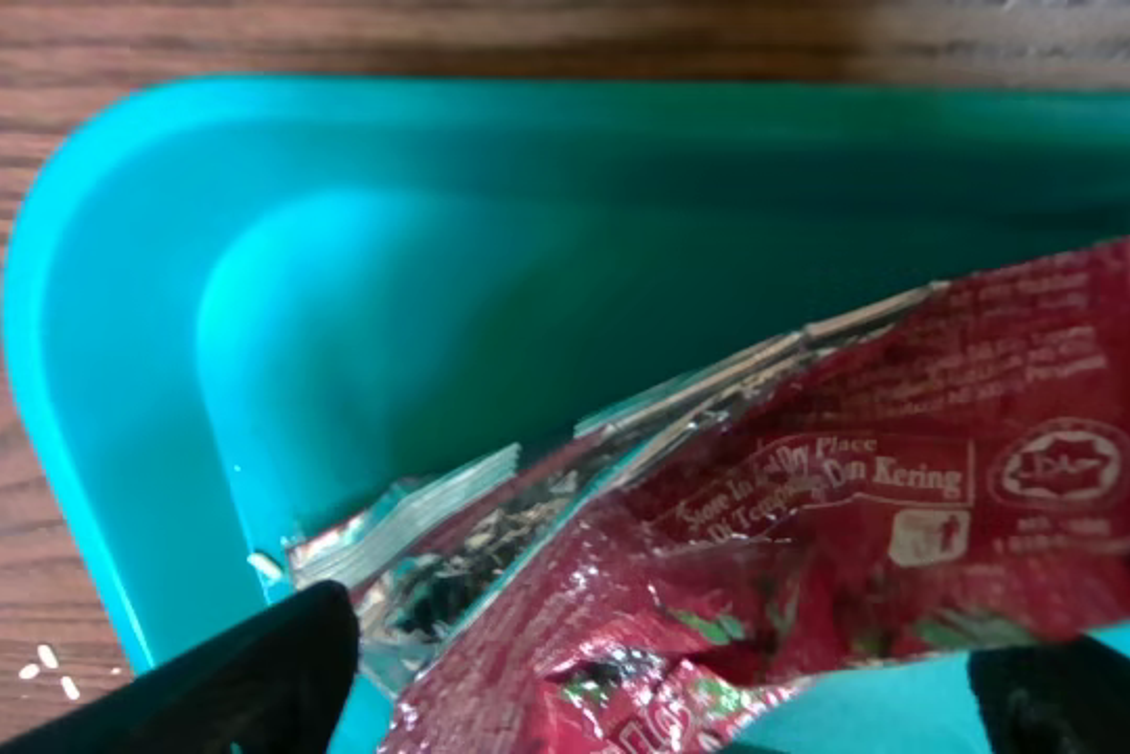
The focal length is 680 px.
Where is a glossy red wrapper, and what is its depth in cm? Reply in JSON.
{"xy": [1034, 463], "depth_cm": 6.3}
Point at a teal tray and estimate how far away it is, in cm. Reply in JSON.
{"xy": [352, 273], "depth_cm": 9.1}
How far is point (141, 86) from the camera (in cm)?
8.9
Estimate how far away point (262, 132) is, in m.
0.07
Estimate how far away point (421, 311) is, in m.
0.09
